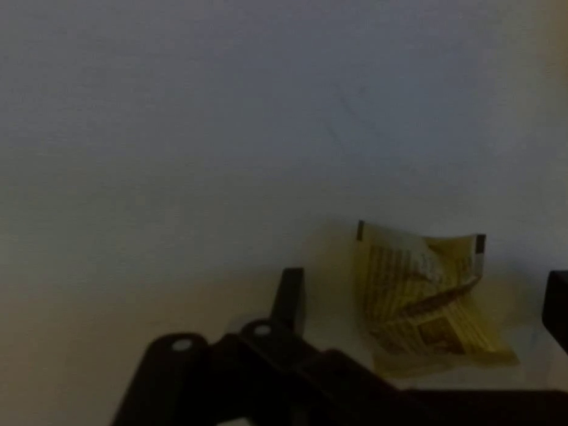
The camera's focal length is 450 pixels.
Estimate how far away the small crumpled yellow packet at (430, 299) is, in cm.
15.3
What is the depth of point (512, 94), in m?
0.150
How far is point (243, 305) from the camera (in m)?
0.159
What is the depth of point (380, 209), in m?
0.155
